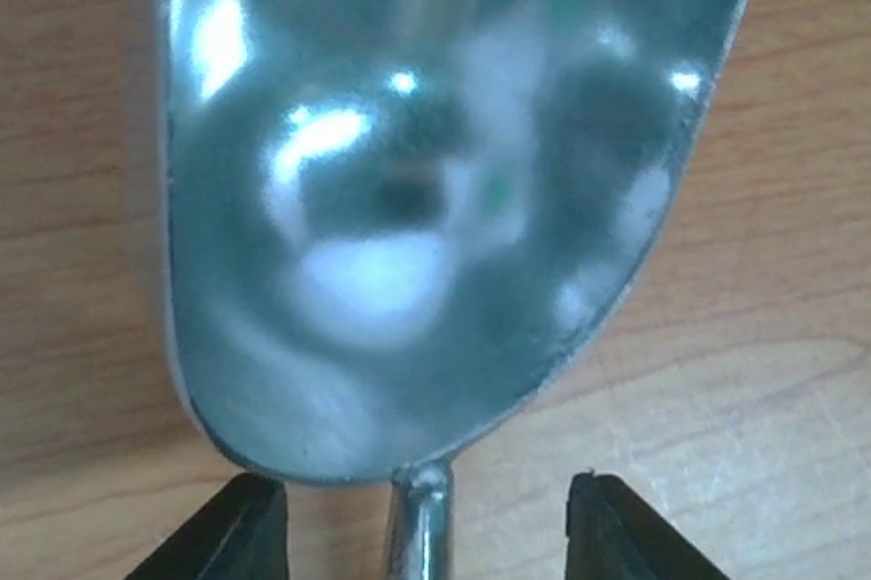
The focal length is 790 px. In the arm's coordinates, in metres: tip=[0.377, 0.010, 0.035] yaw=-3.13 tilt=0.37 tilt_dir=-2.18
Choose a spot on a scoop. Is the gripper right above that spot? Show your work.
Scoop: pixel (433, 93)
Where the gripper would land: (404, 467)
Error right in the picture ≈ 0.005 m
Error up in the picture ≈ 0.052 m
Picture right, in the arm's axes = (cos(yaw), sin(yaw)) = (cos(-3.13), sin(-3.13)) = (-1.000, -0.012)
Picture up, in the arm's axes = (-sin(yaw), cos(yaw)) = (0.012, -1.000)
Move = error right · picture right + error up · picture up = 0.005 · (-1.000, -0.012) + 0.052 · (0.012, -1.000) = (-0.004, -0.052) m
Goal = tip + move = (0.377, 0.010) + (-0.004, -0.052) = (0.373, -0.042) m
Length of the move = √((-0.004)² + (-0.052)²) = 0.052 m
Lined up (within 0.02 m)? 0.052 ≥ 0.02, so no
